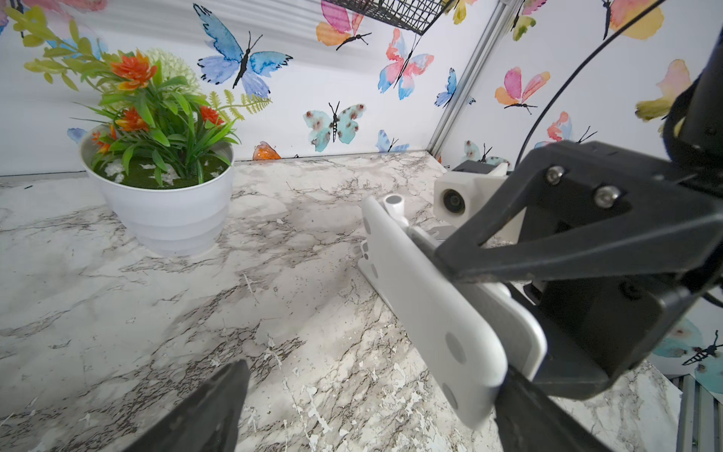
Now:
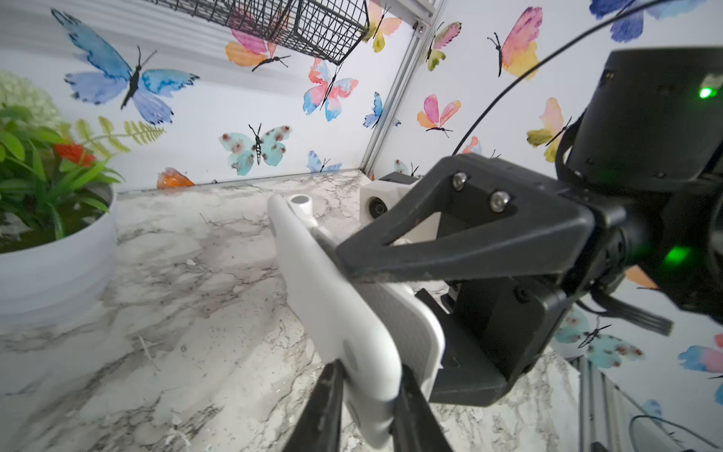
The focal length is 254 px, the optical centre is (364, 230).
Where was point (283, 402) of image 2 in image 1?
[354, 348]
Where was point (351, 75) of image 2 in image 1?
[428, 50]
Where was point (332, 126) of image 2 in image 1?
[404, 105]
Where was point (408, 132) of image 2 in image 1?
[483, 110]
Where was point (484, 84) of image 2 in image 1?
[583, 51]
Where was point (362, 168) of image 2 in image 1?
[429, 150]
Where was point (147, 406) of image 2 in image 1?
[250, 328]
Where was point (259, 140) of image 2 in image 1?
[336, 118]
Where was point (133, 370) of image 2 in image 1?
[240, 298]
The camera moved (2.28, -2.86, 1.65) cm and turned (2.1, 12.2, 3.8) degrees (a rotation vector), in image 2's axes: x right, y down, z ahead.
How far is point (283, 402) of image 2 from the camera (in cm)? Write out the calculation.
In image 1: (354, 348)
Lens distortion: small, but non-square pixels can throw off triangulation
Depth by eye ≈ 28.3 cm
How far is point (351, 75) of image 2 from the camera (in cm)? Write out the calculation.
In image 1: (428, 50)
Lens distortion: small, but non-square pixels can throw off triangulation
Depth by eye ≈ 58.4 cm
